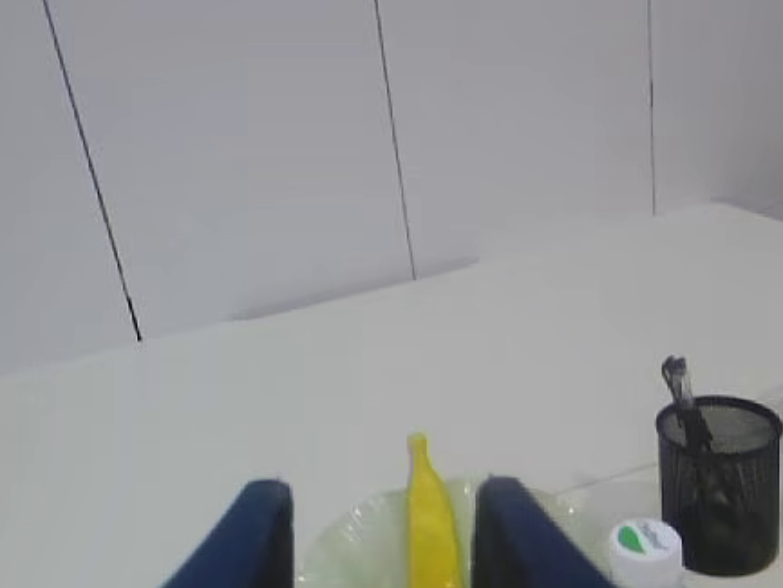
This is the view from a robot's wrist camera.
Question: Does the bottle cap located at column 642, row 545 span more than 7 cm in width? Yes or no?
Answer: No.

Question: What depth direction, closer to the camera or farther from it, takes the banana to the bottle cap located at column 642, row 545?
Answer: closer

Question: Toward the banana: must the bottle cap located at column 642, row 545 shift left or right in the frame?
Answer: left

